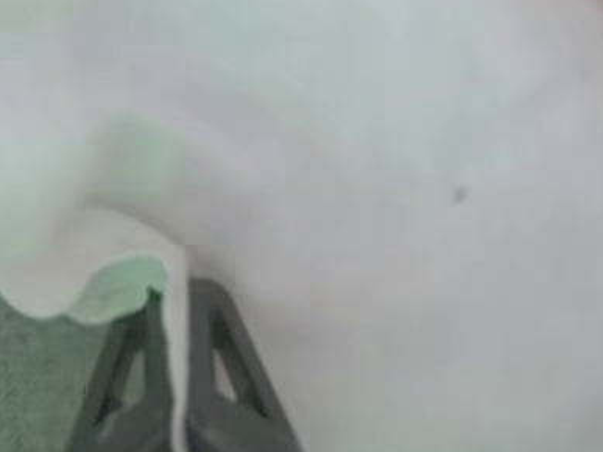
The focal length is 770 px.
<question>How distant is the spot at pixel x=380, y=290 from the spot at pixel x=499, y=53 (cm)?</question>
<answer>around 3.9 cm</answer>
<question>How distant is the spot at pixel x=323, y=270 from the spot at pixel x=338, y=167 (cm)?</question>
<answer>around 1.5 cm</answer>
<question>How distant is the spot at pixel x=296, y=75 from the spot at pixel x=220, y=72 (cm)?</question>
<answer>around 1.1 cm</answer>
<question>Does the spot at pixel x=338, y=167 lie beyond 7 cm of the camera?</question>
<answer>yes</answer>
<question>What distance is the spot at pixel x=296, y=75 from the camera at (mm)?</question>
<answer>around 109 mm</answer>
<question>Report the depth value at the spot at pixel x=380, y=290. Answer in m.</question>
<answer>around 0.115 m</answer>
